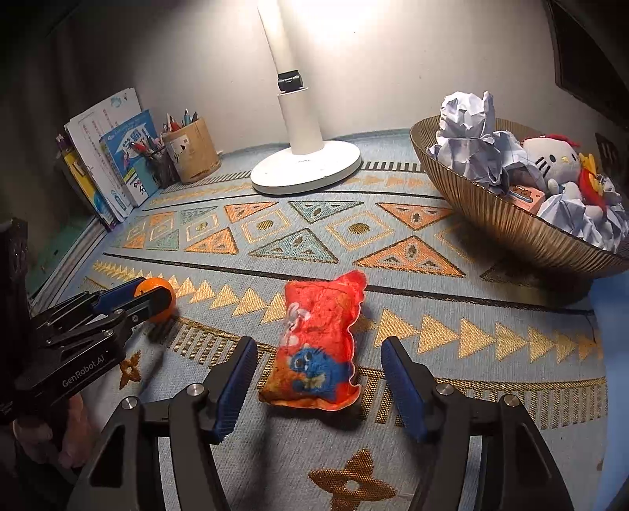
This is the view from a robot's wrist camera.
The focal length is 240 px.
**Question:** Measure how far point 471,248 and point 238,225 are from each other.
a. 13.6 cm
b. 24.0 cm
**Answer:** b.

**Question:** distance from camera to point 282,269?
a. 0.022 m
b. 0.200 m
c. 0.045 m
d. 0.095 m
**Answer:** b.

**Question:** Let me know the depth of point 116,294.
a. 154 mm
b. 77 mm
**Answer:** a.

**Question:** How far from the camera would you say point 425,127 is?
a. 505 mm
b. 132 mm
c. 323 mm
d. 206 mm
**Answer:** d.

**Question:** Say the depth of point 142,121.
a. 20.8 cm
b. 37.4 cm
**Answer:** b.

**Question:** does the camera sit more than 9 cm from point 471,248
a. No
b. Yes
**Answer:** b.

